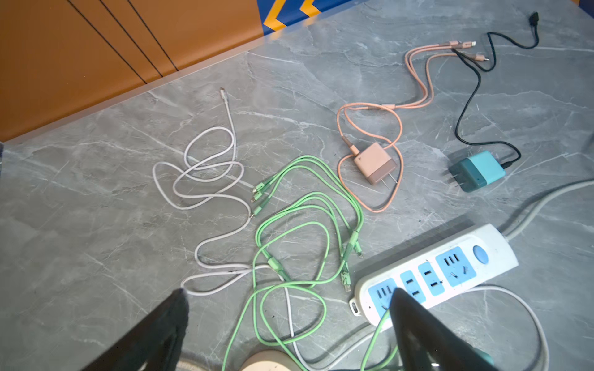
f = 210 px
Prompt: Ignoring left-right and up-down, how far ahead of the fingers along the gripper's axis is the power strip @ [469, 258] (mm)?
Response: Something like 121 mm.

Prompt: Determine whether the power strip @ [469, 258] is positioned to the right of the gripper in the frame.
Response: yes

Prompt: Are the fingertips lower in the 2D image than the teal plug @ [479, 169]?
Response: Yes.

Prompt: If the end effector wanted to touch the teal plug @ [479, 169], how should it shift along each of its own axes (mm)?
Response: In the end effector's own frame, reaching the teal plug @ [479, 169] takes a move of 255 mm to the right, 25 mm down and 195 mm forward.

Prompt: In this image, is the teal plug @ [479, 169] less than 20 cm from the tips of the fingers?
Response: no

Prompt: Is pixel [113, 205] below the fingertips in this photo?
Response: No.

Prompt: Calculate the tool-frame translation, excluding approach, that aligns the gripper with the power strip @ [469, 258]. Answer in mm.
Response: The gripper should go 214 mm to the right and 101 mm down.

